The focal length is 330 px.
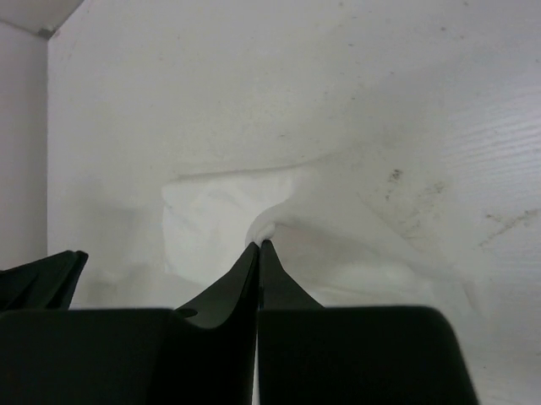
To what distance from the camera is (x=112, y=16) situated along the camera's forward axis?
0.55 m

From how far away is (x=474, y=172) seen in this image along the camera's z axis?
22.2 centimetres

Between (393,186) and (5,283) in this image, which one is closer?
(393,186)

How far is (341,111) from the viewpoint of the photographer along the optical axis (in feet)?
0.93

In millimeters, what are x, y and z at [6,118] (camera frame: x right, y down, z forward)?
(-574, -188, 710)

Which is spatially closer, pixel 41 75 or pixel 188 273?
pixel 188 273

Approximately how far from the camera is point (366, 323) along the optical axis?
33 mm

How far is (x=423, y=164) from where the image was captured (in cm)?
24.2

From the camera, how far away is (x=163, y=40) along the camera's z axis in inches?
17.81

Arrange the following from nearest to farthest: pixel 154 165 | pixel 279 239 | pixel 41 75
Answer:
1. pixel 279 239
2. pixel 154 165
3. pixel 41 75

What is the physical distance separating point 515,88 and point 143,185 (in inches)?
16.91

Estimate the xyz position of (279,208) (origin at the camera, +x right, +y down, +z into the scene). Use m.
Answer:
(0.007, 0.003, 0.322)

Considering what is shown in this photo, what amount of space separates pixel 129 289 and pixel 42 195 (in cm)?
43.4

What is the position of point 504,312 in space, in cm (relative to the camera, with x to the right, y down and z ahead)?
(14.8, 6.8, 20.9)

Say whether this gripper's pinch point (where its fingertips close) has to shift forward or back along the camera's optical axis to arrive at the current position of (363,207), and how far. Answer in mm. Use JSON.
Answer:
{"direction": "forward", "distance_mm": 121}

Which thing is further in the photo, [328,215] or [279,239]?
[279,239]

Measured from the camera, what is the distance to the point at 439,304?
23.3 centimetres

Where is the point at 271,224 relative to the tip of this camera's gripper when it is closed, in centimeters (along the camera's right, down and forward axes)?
(0.5, 0.0, 17.7)

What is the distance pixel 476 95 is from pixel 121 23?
0.54 m

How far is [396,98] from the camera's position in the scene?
0.838ft

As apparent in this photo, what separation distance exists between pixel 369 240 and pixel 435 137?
0.300 ft

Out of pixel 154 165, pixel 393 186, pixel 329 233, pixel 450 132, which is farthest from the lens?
pixel 154 165

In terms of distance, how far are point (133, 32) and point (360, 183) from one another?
1.447ft

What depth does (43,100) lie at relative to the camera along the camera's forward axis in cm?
73.5

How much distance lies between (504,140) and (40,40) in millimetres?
968

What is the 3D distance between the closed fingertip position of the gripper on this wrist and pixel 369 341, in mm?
119

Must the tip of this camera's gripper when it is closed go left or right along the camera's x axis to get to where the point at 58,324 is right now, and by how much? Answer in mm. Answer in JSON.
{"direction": "left", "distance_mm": 17}
